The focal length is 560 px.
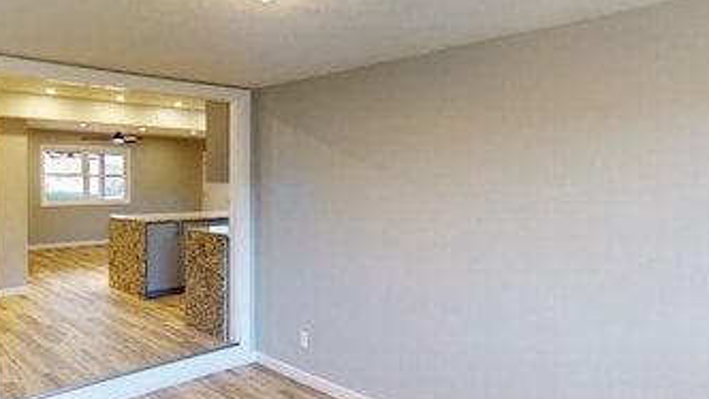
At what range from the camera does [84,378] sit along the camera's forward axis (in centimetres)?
361

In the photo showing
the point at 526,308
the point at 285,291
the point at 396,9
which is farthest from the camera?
the point at 285,291

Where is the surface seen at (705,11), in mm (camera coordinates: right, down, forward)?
(1306, -705, 2627)

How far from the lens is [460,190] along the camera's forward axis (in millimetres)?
3335

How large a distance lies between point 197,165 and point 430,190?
9688 mm

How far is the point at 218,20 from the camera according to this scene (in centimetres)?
258

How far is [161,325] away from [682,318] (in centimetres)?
424

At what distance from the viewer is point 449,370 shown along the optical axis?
11.0 feet

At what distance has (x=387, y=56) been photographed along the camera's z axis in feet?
11.5

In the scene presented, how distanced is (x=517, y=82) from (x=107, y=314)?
15.0ft

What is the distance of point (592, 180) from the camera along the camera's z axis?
2.89 metres

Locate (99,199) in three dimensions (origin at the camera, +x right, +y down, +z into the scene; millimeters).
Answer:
(-5271, -32, 10729)

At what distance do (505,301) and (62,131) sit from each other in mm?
8733

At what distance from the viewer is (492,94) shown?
3207 millimetres

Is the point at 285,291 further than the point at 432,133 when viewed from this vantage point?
Yes

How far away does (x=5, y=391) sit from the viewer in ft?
10.8

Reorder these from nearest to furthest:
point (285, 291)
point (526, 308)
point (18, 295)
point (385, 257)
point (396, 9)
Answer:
point (396, 9) → point (526, 308) → point (385, 257) → point (285, 291) → point (18, 295)

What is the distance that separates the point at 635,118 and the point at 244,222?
2.73m

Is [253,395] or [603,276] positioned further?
[253,395]

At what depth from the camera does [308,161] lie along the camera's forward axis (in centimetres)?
415

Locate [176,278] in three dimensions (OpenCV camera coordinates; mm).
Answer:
(-2267, 997, 6702)

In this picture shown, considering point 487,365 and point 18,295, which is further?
point 18,295

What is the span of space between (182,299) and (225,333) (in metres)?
1.97
